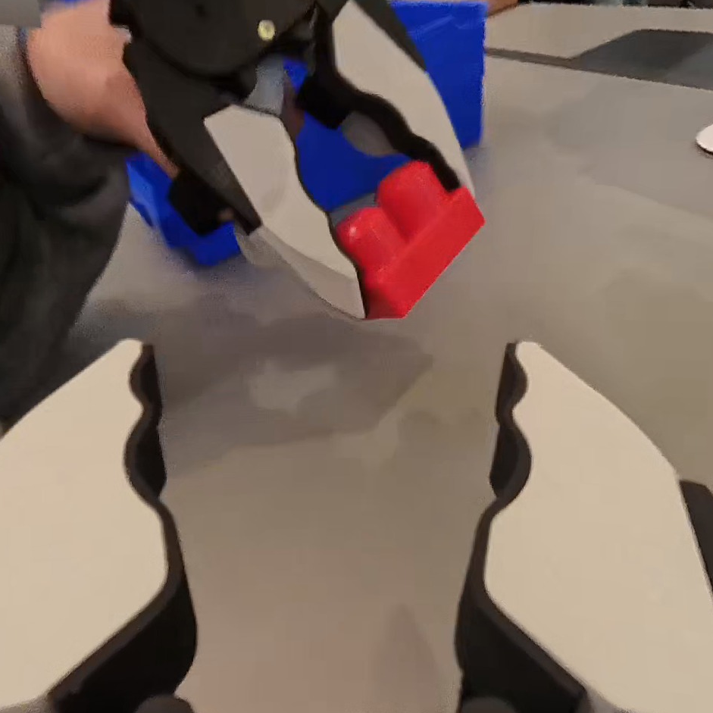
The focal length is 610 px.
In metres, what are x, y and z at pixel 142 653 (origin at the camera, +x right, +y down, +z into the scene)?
(-0.024, 0.033, 0.066)

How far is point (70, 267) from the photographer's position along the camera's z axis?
1.055 feet

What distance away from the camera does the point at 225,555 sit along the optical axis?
9.75 inches

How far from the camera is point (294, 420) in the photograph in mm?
306

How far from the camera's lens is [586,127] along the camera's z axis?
0.509 metres

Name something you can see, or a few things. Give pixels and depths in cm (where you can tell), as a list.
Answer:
- grey table (707, 408): 25.5 cm
- blue bin (431, 69)
- red block (415, 239): 24.6 cm

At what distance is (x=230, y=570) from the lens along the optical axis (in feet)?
0.790

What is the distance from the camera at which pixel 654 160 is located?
43.9 cm

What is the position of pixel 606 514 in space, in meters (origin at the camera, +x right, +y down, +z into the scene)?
(0.033, 0.022, 0.083)

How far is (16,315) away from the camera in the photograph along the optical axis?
12.36 inches

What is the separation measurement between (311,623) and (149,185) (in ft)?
1.093

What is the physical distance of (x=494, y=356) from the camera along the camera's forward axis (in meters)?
0.311
